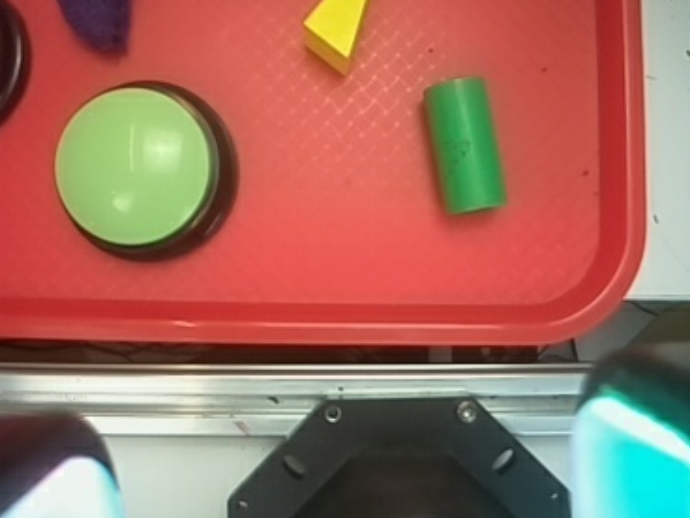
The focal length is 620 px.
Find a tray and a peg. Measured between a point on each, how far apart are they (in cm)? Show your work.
Tray: at (248, 308), depth ≈ 30.1 cm
Peg: at (465, 145), depth ≈ 28.3 cm
Offset across the image ≈ 12.8 cm
Depth offset = 30.1 - 28.3 = 1.8 cm
Straight-line distance = sqrt(offset across the image^2 + depth offset^2) = sqrt(12.8^2 + 1.8^2) = 12.9 cm
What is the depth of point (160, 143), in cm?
27.1
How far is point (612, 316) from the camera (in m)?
0.307
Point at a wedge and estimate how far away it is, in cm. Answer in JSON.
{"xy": [347, 6], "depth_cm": 27.9}
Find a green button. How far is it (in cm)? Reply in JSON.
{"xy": [141, 166], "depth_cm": 27.0}
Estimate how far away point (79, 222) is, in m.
0.270
